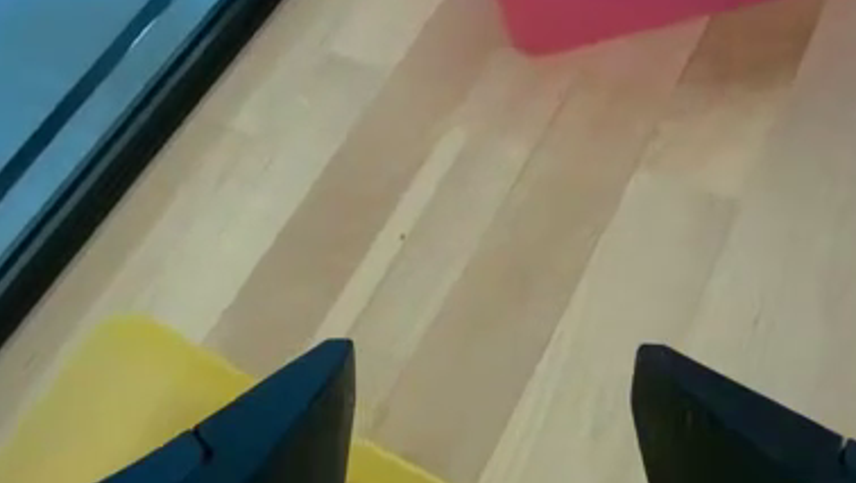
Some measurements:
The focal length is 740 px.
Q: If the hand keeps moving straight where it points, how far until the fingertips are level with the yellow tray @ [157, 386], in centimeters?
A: Around 15.8cm to go.
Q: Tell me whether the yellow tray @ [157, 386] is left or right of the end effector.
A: Left.
